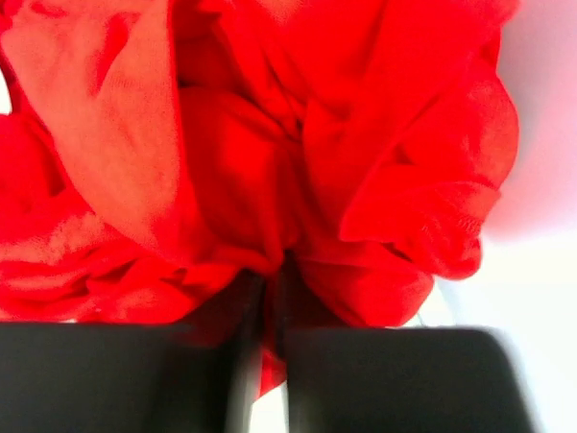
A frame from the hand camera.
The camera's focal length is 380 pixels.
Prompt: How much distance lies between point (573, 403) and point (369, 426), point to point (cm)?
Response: Approximately 27.8 cm

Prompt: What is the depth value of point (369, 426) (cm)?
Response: Approximately 2.9 cm

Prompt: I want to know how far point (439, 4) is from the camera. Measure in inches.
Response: Approximately 3.9 in

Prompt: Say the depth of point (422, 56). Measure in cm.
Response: Approximately 10.0 cm

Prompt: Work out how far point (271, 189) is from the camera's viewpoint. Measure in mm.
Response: Approximately 122 mm

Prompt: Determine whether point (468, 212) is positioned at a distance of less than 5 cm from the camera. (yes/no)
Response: No

